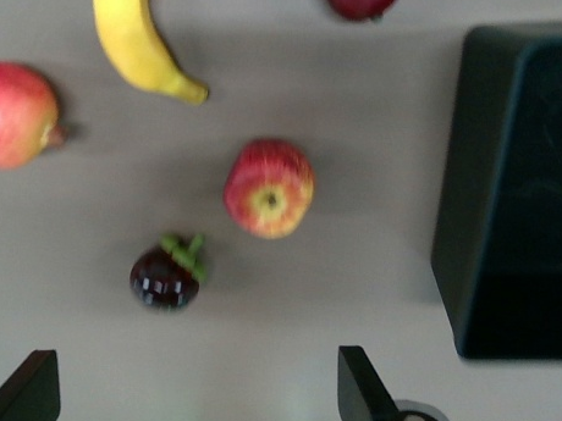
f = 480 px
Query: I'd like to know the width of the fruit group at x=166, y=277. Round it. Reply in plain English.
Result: The fruit group at x=166, y=277 is approximately 6 centimeters in width.
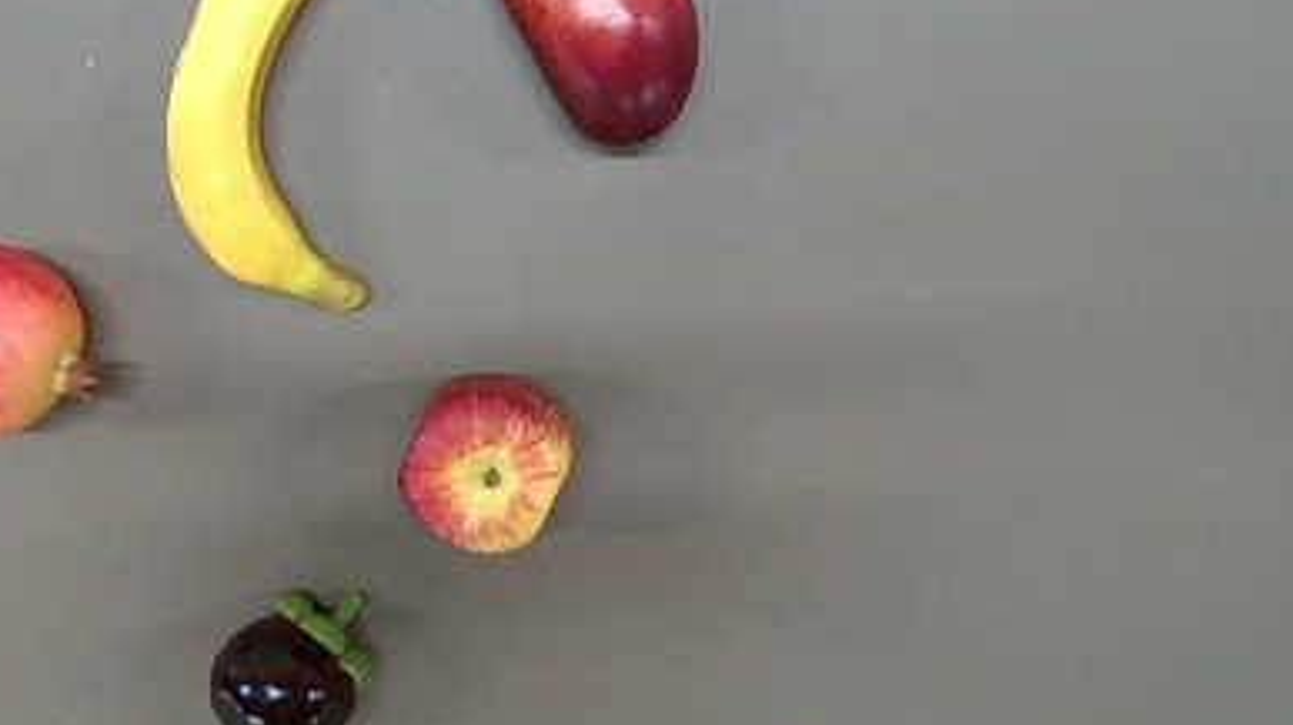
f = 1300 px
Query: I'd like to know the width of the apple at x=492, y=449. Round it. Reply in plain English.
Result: The apple at x=492, y=449 is approximately 6 centimeters in width.
